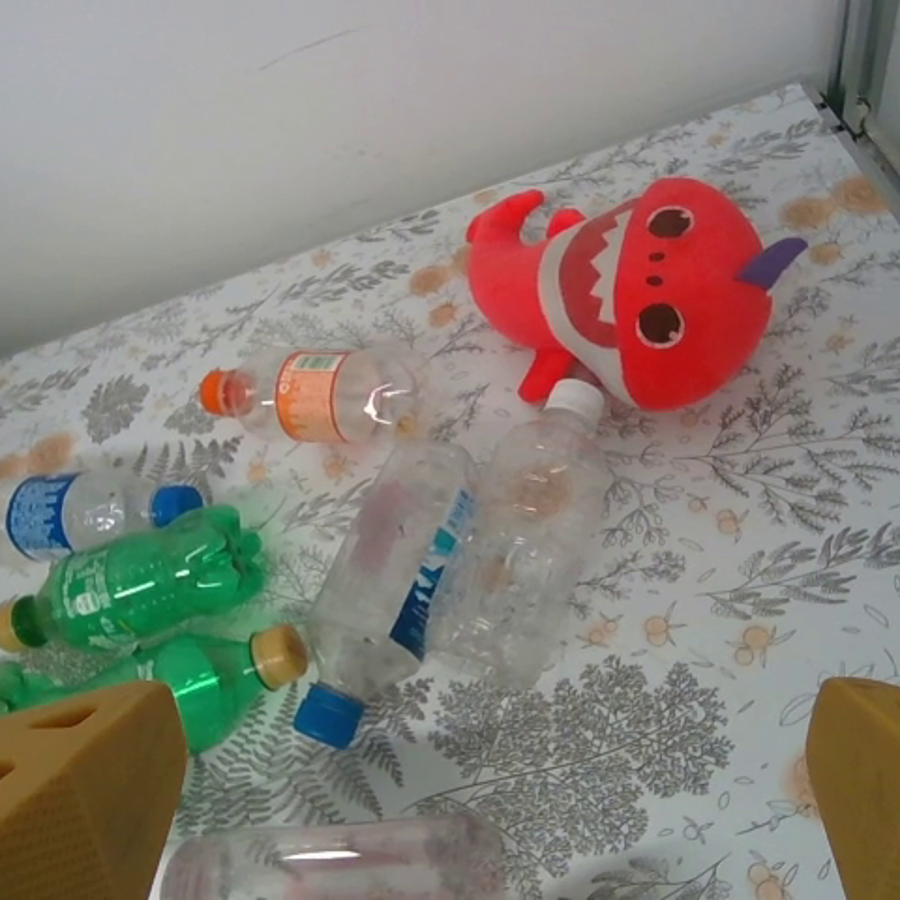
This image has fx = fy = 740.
[request] Sorting the image centre and the red plush toy at (645,291) by x descending, which comes first, the object or the centre?
[reply] The object.
[request] Which of the two gets the larger horizontal pixel coordinate, the red plush toy at (645,291) or the green bottle at (111,595)?
[reply] The red plush toy.
[request] Which half of the photo could you skip when looking for the green bottle at (111,595), left or right?
[reply] Right.
